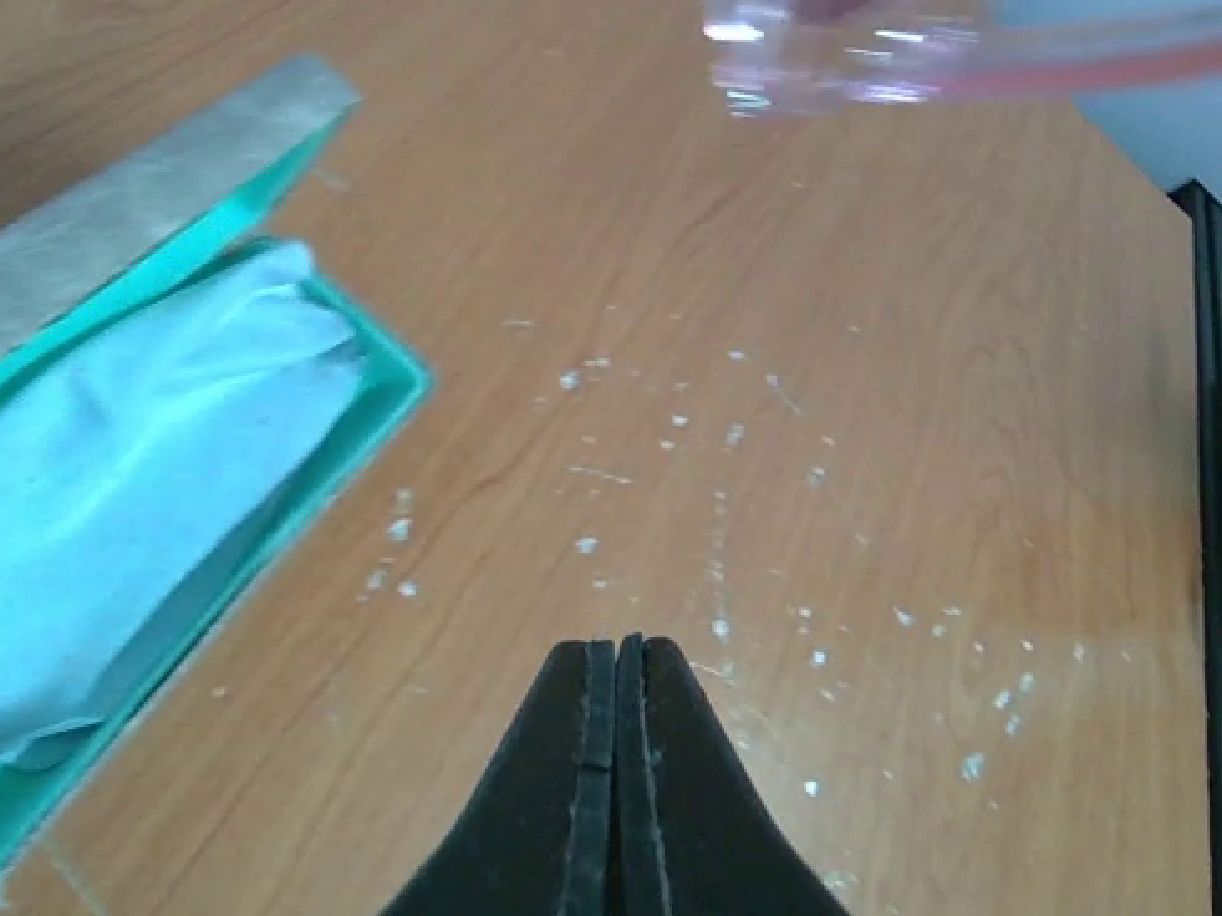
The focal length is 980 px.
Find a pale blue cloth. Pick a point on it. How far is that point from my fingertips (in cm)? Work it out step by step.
Where the fingertips would meet: pixel (610, 703), depth ≈ 9.5 cm
Pale blue cloth: pixel (11, 598), depth ≈ 20.6 cm
Forward = object depth - fingertip depth = 20.6 - 9.5 = 11.1 cm
Right of the fingertips ≈ -12.6 cm
Down from the fingertips ≈ 1.9 cm
Straight-line distance = √(forward² + right² + down²) = √(11.1² + (-12.6)² + 1.9²) = 16.9 cm
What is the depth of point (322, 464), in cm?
25.3
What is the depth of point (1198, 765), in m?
0.401
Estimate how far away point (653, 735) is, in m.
0.073
